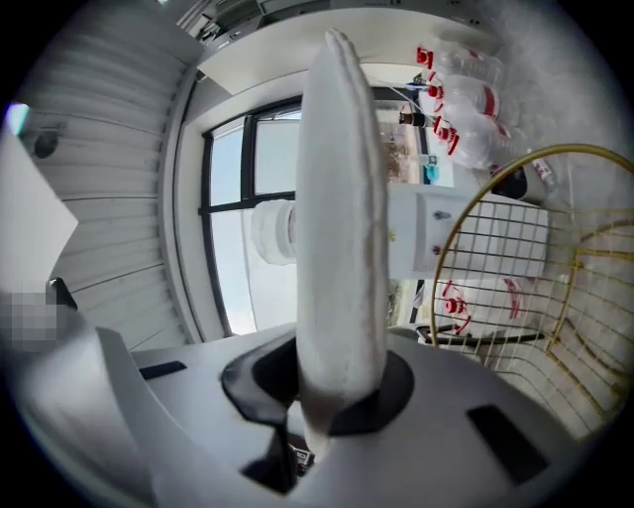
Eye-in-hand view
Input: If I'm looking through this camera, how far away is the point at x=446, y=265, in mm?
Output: Depth: 389 mm.
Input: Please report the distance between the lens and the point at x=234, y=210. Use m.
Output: 1.247 m, roughly.
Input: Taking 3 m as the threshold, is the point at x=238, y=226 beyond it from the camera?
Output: No.
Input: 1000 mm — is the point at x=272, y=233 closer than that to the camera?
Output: Yes.
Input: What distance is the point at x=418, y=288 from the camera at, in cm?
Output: Roughly 100.8 cm from the viewpoint.
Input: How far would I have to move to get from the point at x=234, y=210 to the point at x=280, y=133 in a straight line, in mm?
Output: Straight line: 812 mm.
